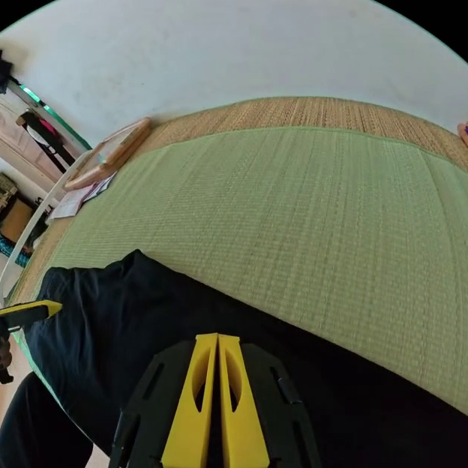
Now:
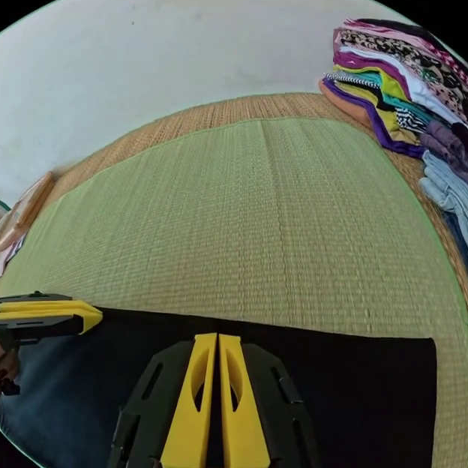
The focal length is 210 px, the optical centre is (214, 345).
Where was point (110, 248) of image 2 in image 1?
[261, 230]
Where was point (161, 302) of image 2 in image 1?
[342, 333]
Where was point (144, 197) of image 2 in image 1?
[304, 183]
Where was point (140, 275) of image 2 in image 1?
[313, 285]
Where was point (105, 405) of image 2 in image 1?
hidden
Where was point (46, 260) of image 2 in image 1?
[148, 213]
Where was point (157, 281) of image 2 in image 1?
[337, 303]
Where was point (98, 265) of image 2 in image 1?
[243, 246]
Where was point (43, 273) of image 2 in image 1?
[142, 227]
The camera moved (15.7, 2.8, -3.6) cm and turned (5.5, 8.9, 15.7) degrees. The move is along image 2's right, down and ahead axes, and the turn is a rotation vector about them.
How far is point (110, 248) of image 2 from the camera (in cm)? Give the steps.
Match in image 1: (261, 230)
Lens distortion: too large to triangulate
Depth by eye ≈ 30.7 cm
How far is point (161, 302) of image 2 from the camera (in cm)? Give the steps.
Match in image 1: (342, 333)
Lens distortion: too large to triangulate
Depth by eye ≈ 24.5 cm
